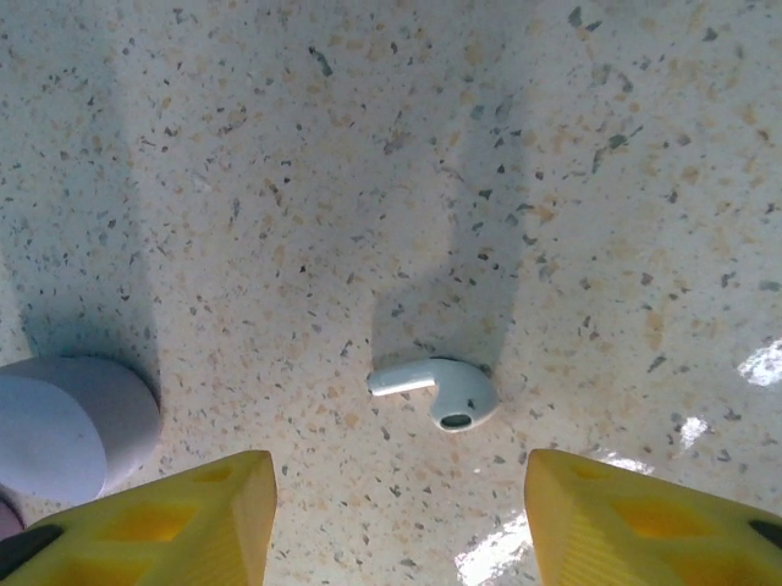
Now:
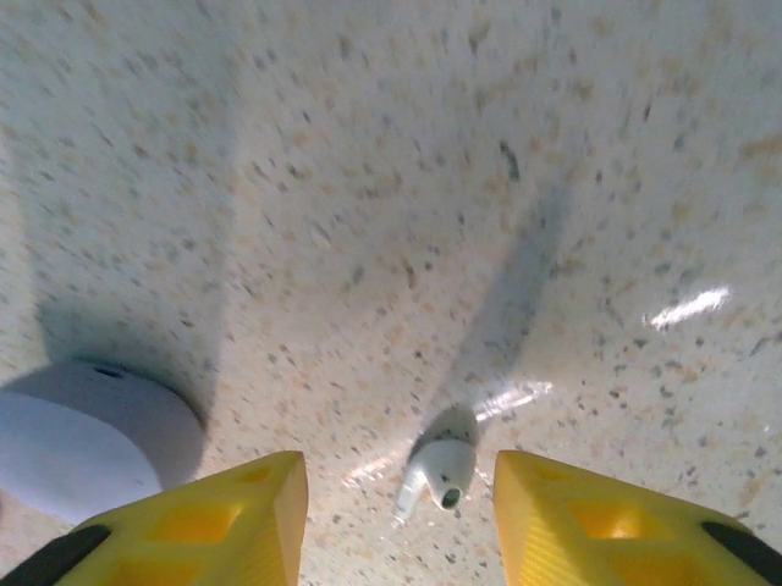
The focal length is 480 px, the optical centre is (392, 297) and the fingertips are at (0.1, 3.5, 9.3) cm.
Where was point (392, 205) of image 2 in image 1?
[245, 134]
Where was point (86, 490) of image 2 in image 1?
[51, 461]
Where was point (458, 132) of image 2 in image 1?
[275, 51]
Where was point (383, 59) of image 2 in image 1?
[206, 14]
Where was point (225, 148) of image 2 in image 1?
[119, 130]
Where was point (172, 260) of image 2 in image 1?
[103, 242]
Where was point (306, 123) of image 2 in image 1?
[167, 87]
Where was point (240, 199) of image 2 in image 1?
[138, 170]
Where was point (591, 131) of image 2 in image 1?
[375, 10]
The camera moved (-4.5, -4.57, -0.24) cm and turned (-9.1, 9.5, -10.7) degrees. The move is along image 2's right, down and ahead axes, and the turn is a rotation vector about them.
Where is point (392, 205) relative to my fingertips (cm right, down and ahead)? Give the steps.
Same point in image 1: (245, 134)
Lens distortion: small
Without the rotation = (245, 134) rotated by (9.1, -9.5, 10.7) degrees = (183, -8)
Disparity in y = -8 - 205 = -213 px
Pixels from centre = -8 - 297 = -305 px
Depth = (focal length * move down - pixels from centre * move ahead) / disparity = (480 * (-4.57) - (-305) * (-0.24)) / (-213) = (-2193.6 - 73.2) / (-213) = -2266.8 / (-213) = 10.6 cm
Right of the camera = (x - centre x) * depth / focal length = (392 - 392) * 10.6 / 480 = 0.0 cm
Down from the camera = (y - centre y) * depth / focal length = (205 - 297) * 10.6 / 480 = -2.0 cm
Offset = (right, down, depth) - fingertips = (0.0, -2.0, 10.6) - (0.1, 3.5, 9.3) = (-0.1, -5.5, 1.3) cm
Is that point where the fingertips would close? no
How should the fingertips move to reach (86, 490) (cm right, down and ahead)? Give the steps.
Same point in image 1: (51, 461)
Lens distortion: small
Without the rotation = (51, 461) rotated by (9.1, -9.5, 10.7) degrees = (-93, 317)
Disparity in x = -93 - 86 = -179 px
Pixels from centre = -93 - 392 = -485 px
Depth = (focal length * move right - pixels from centre * move ahead) / disparity = (480 * (-4.5) - (-485) * (-0.24)) / (-179) = (-2160 - 116.4) / (-179) = -2276.4 / (-179) = 12.7 cm
Right of the camera = (x - centre x) * depth / focal length = (86 - 392) * 12.7 / 480 = -8.1 cm
Down from the camera = (y - centre y) * depth / focal length = (490 - 297) * 12.7 / 480 = 5.1 cm
Offset = (right, down, depth) - fingertips = (-8.1, 5.1, 12.7) - (0.1, 3.5, 9.3) = (-8.2, 1.6, 3.4) cm
Is that point where the fingertips would close? no
